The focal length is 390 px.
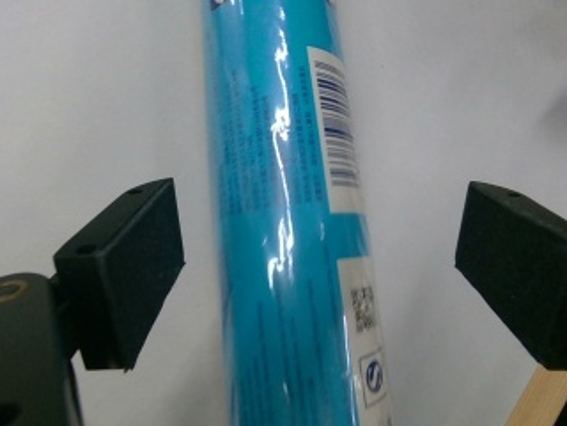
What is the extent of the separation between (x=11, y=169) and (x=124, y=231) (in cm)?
14.7

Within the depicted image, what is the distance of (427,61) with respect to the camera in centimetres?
19.8

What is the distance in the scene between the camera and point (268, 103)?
132mm

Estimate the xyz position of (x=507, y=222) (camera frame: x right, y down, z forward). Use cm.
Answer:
(5.0, 0.2, 8.4)

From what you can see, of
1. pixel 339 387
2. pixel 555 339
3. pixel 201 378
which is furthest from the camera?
pixel 201 378

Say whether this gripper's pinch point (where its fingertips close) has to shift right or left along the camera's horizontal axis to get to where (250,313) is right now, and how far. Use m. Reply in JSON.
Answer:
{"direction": "left", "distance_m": 0.023}

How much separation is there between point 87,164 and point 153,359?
0.096m

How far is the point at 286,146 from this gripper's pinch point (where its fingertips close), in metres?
0.032

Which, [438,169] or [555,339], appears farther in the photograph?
[438,169]

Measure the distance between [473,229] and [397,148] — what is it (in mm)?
99

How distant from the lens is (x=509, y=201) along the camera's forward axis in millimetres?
85

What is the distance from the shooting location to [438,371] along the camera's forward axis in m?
0.171

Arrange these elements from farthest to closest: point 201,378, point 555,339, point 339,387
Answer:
point 201,378 → point 339,387 → point 555,339

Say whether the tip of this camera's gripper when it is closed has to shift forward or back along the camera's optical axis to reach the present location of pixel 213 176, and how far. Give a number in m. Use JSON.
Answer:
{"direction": "forward", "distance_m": 0.032}

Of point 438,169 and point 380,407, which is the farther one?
point 438,169

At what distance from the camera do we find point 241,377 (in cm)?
12.3

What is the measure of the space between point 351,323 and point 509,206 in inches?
2.37

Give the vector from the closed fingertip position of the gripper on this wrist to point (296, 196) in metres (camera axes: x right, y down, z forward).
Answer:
(-0.009, -0.008, 0.014)

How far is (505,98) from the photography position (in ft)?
0.643

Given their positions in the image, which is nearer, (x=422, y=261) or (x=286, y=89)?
(x=286, y=89)

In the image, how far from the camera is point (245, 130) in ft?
0.437

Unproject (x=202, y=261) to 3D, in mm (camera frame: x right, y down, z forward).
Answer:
(-37, 22, 178)

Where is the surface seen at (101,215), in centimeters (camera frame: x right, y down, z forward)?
(-3.8, 0.1, 8.2)

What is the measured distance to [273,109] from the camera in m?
0.131

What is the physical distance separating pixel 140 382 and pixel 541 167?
21.8cm

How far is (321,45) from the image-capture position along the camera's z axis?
139 millimetres

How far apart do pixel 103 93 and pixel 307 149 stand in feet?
0.398
